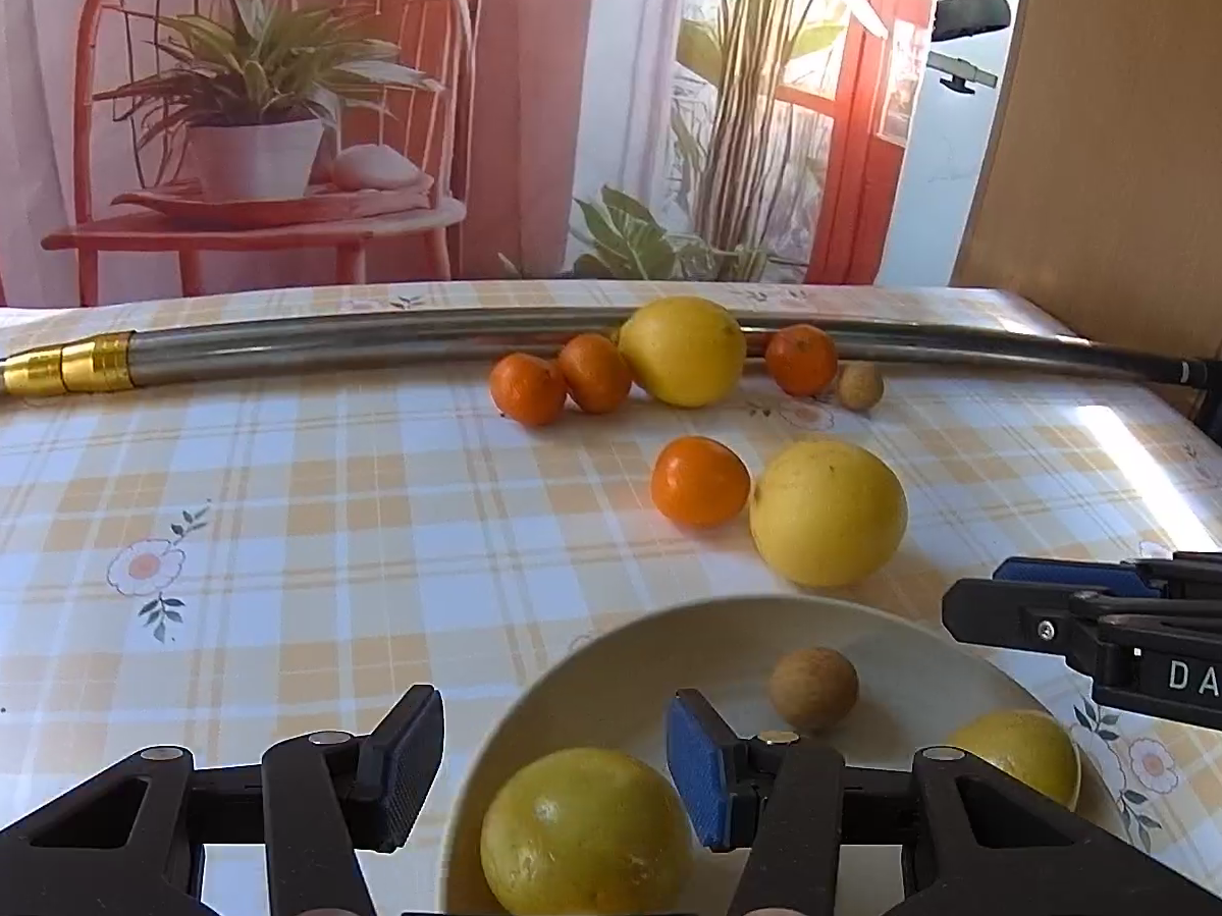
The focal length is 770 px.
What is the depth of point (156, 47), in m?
0.564
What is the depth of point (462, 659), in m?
0.244
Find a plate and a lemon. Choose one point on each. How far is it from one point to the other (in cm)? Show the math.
Plate: pixel (606, 696), depth ≈ 21.3 cm
Lemon: pixel (680, 346), depth ≈ 34.8 cm
Gap in the image plane ≈ 13.9 cm
Depth gap = 34.8 - 21.3 = 13.5 cm
Straight-line distance = √(gap in the image plane² + depth gap²) = √(13.9² + 13.5²) = 19.4 cm
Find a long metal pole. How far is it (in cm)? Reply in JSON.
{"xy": [119, 360], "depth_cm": 34.1}
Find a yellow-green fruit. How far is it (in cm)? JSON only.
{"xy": [828, 507], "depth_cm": 25.2}
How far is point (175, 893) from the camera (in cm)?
6.0
